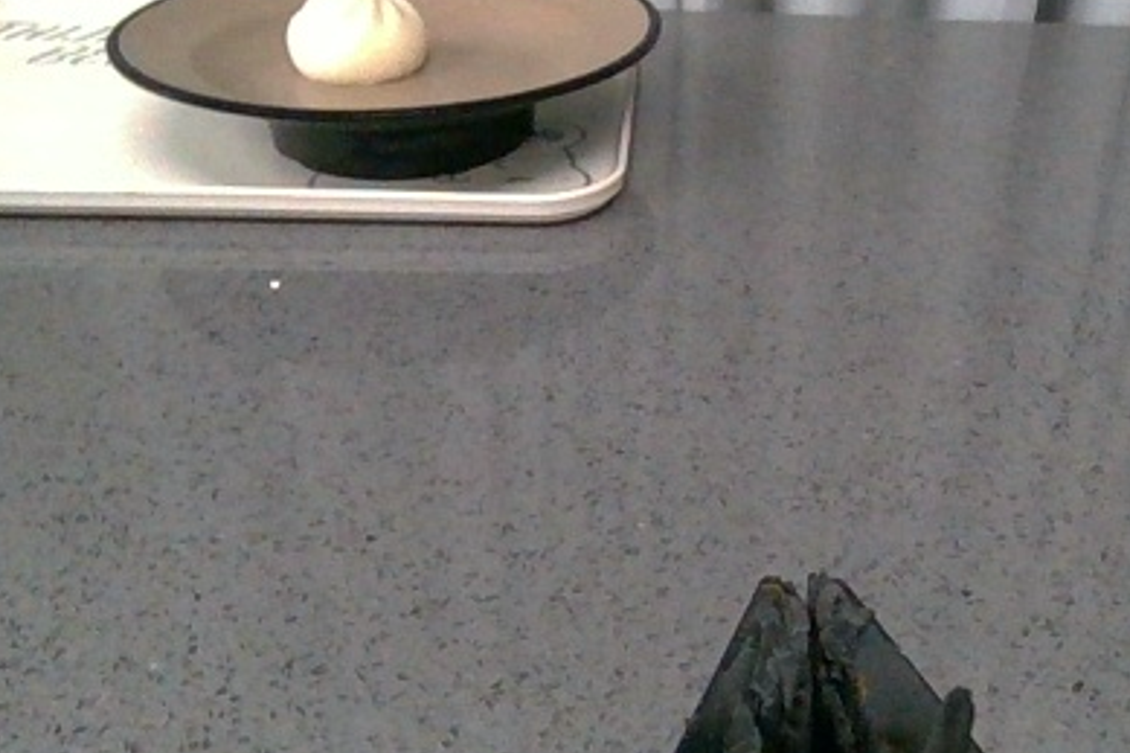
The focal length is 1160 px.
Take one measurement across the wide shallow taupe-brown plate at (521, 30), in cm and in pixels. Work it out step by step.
True span ~ 21.9 cm
Edge pixels: (108, 54), (657, 25)
Span in the image = sqrt((657 - 108)**2 + (54 - 25)**2) = 550 px
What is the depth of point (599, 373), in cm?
35.2
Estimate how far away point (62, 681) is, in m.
0.244
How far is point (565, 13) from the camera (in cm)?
54.3
